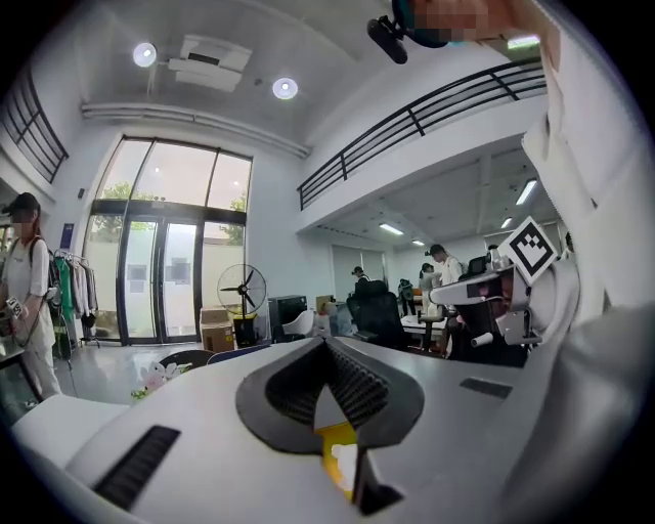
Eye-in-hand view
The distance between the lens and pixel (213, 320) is 7 feet.
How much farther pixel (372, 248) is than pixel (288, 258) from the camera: 8 feet.
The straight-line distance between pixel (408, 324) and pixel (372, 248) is 15 feet.
